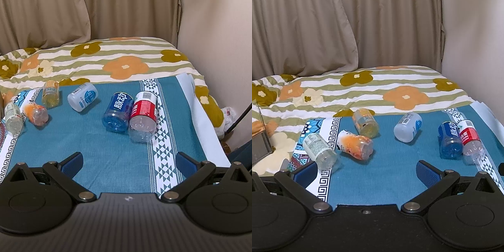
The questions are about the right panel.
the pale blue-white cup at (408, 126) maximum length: 9 cm
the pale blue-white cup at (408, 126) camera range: 40 cm
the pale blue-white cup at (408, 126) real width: 6 cm
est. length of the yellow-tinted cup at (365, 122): 10 cm
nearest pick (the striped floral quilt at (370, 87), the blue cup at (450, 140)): the blue cup
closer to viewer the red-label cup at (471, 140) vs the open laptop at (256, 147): the red-label cup
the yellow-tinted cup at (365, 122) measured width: 6 cm
